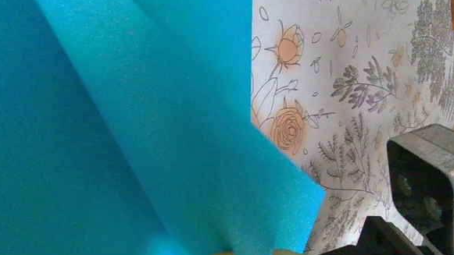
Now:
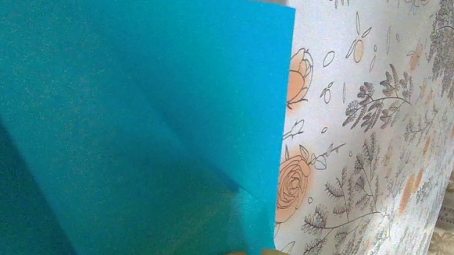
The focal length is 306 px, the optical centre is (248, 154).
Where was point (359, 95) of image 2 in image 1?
[344, 74]
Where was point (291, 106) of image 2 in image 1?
[287, 66]
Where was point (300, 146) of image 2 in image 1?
[295, 101]
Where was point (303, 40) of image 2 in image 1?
[296, 19]
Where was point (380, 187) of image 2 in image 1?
[373, 168]
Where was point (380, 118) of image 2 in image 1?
[366, 101]
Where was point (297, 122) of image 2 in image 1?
[292, 80]
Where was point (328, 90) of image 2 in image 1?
[317, 63]
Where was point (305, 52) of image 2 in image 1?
[297, 28]
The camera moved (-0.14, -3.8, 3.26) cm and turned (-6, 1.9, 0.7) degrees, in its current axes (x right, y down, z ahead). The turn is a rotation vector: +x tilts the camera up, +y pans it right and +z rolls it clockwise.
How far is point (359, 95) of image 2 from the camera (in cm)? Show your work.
Same point in image 1: (344, 74)
Lens distortion: small
Without the rotation = (344, 74) rotated by (6, -1.9, -0.7) degrees = (335, 39)
Disparity in y = 39 - 95 = -56 px
Pixels from centre = 39 - 154 = -115 px
Depth = (focal length · move down - pixels from centre · move ahead) / disparity = (306 · (-3.8) - (-115) · 3.26) / (-56) = (-1162.8 - (-374.9)) / (-56) = -787.9 / (-56) = 14.1 cm
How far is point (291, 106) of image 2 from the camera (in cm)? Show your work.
Same point in image 1: (287, 66)
Lens distortion: small
Without the rotation = (287, 66) rotated by (6, -1.9, -0.7) degrees = (277, 30)
Disparity in y = 30 - 106 = -76 px
Pixels from centre = 30 - 154 = -124 px
Depth = (focal length · move down - pixels from centre · move ahead) / disparity = (306 · (-3.8) - (-124) · 3.26) / (-76) = (-1162.8 - (-404.24)) / (-76) = -758.56 / (-76) = 10.0 cm
